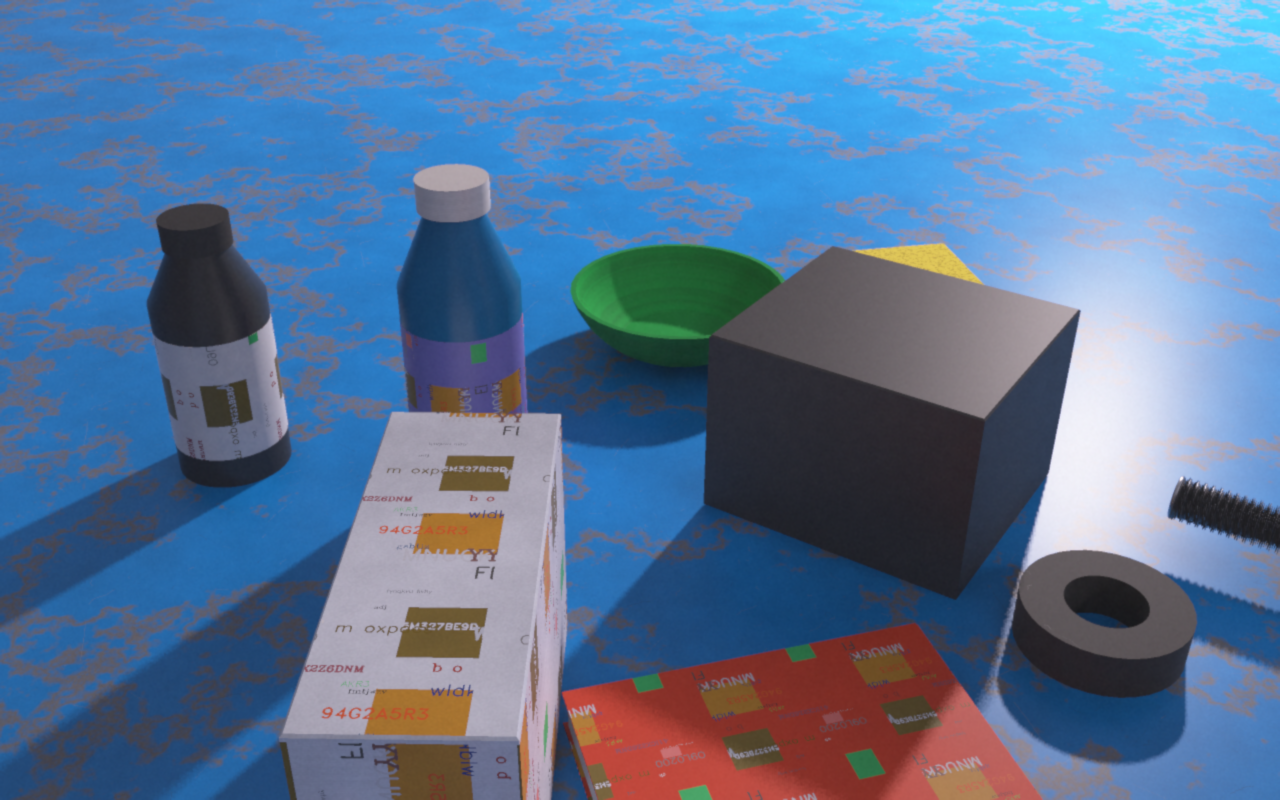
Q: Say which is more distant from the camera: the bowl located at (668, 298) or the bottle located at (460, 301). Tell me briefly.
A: The bowl lies farther out.
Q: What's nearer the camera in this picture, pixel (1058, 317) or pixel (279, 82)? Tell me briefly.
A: Pixel (1058, 317).
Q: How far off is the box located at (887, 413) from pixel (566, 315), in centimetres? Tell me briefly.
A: My estimate is 28.3 cm.
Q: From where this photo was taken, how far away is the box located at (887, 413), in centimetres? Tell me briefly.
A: 51.2 cm or so.
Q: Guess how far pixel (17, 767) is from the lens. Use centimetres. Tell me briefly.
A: That's 45.3 cm.
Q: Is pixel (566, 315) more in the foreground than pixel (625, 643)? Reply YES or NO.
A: NO
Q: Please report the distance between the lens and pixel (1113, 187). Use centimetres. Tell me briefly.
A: I'd estimate 93.0 cm.
